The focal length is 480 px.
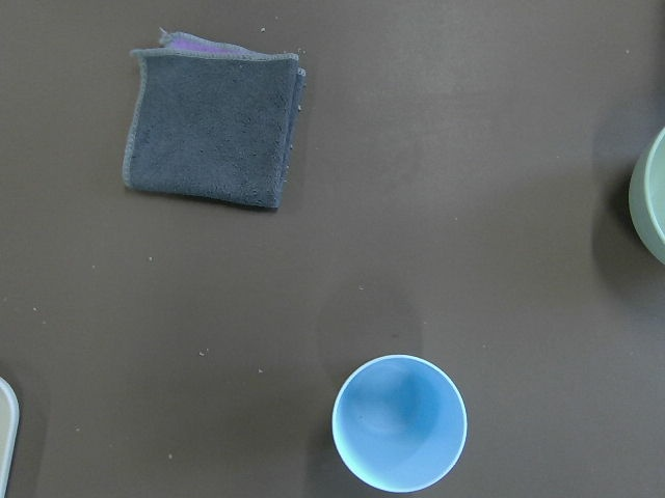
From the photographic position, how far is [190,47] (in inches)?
15.18

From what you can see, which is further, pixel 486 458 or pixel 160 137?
pixel 160 137

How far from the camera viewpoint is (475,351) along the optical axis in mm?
361

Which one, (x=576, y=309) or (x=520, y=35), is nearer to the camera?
(x=576, y=309)

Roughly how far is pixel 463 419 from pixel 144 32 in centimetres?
38.2

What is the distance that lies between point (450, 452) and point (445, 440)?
0.045 ft

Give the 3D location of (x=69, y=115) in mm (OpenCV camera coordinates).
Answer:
(-215, -107, 390)

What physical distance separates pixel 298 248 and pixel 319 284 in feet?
0.11

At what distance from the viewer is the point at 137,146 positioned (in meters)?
0.37

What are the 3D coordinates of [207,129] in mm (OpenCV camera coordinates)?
(-99, -93, 377)

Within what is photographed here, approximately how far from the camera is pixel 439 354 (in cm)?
36.1

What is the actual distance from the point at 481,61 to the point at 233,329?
292 mm

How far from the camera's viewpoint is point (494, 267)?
36.9 cm

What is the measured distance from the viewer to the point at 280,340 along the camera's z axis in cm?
36.4

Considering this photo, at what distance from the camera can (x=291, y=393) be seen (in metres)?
0.36

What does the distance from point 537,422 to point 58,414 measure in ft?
1.17

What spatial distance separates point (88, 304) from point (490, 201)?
0.32 m

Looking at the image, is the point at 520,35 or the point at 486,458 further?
the point at 520,35

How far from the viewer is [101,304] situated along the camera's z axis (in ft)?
1.21

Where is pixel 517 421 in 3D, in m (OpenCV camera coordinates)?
(0.136, 0.129, 0.354)

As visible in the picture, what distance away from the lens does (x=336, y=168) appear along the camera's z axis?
38.1 centimetres
